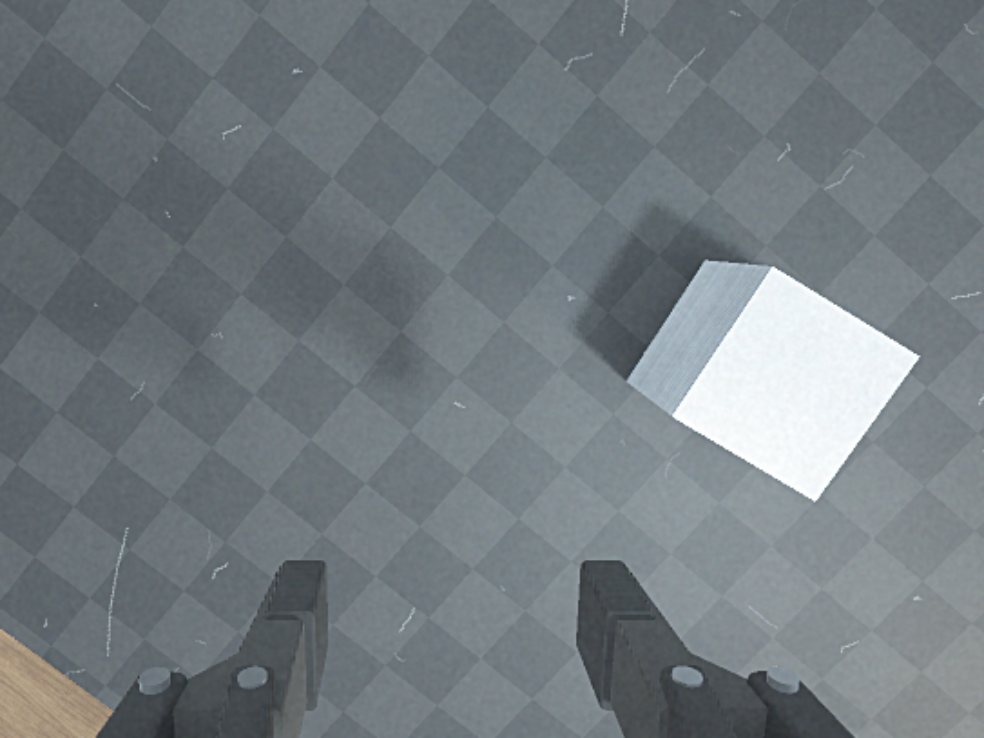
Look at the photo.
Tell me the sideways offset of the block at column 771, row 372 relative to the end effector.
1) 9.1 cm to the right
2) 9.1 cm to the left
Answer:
1
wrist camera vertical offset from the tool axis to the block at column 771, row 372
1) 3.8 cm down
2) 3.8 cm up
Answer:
2
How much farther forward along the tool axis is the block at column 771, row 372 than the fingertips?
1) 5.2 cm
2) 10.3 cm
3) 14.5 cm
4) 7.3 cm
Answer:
1
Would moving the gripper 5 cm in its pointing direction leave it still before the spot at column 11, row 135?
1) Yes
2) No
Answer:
1
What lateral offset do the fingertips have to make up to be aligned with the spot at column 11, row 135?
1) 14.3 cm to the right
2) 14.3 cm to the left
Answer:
2
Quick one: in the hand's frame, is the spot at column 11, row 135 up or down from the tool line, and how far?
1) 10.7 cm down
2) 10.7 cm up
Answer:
2
